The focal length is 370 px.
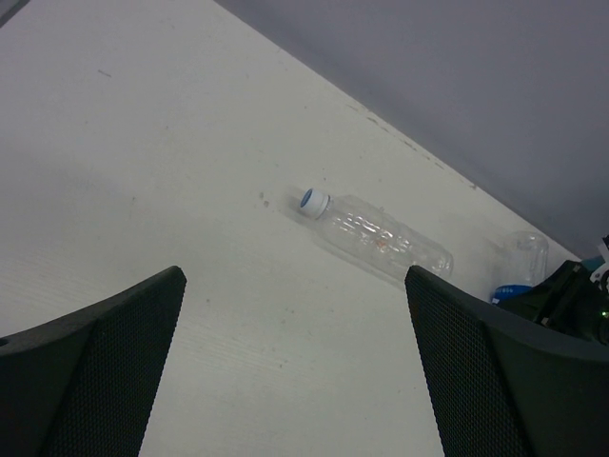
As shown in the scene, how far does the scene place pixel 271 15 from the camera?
0.531 metres

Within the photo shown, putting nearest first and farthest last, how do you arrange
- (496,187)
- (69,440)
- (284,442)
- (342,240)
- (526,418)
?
(526,418), (69,440), (284,442), (342,240), (496,187)

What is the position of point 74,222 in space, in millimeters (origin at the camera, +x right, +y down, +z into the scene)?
(-212, -8, 330)

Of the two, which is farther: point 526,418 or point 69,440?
point 69,440

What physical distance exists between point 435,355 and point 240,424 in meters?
0.291

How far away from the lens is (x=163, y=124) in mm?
402

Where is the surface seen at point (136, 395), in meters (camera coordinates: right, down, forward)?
(-0.054, 0.051, 0.114)

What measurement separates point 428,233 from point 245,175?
0.295 m

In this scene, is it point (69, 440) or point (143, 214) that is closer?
point (69, 440)

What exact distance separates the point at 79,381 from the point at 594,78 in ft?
2.137

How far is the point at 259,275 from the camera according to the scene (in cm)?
40.3

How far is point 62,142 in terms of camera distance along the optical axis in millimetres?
346

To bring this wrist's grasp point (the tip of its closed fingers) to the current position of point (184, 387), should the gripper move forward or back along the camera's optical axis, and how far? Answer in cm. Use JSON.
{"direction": "forward", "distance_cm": 18.4}

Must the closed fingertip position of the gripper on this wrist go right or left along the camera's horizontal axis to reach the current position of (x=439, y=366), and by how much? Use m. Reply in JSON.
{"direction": "right", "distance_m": 0.047}

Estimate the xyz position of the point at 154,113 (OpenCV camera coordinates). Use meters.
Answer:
(-0.170, -0.128, 0.401)

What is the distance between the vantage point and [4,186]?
1.025 feet

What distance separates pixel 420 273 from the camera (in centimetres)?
13.4

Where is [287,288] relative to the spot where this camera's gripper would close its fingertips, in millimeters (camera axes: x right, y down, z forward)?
(-17, 40, 267)

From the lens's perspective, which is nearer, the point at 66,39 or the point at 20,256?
the point at 20,256

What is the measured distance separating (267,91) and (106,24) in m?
0.195

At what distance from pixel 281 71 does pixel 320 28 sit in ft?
0.294

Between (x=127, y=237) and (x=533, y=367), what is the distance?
1.169ft

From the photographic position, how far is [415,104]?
59.9cm

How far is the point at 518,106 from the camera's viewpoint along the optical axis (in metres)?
0.560

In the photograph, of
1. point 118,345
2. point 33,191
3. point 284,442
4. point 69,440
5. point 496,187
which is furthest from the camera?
point 496,187

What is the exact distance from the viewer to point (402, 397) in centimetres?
44.5

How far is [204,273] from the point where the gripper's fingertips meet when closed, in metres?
0.247
